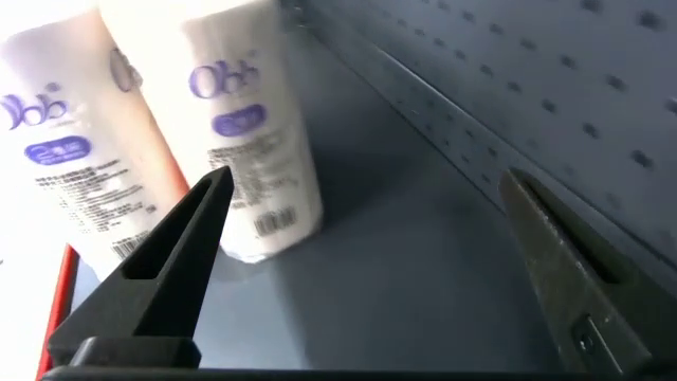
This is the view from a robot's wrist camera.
At what distance from the camera does point [240, 220] appear?
=> Approximately 8.1 inches
How far does point [114, 258] lie from the point of view of this shot?
=> Approximately 8.3 inches
what's the real distance point [240, 220] to point [402, 362]
=> Approximately 4.8 inches
Using depth, how far is point [175, 273] from point [267, 324]?
=> Approximately 5.7 inches
Let me know the depth of point [529, 314].
=> Approximately 8.1 inches
please estimate depth for point [277, 336]
=> Approximately 8.3 inches
distance from camera to point [267, 324]?
=> Approximately 8.5 inches
does point [175, 273] sit closer to the lens than point [402, 362] does
(Y/N)
=> Y
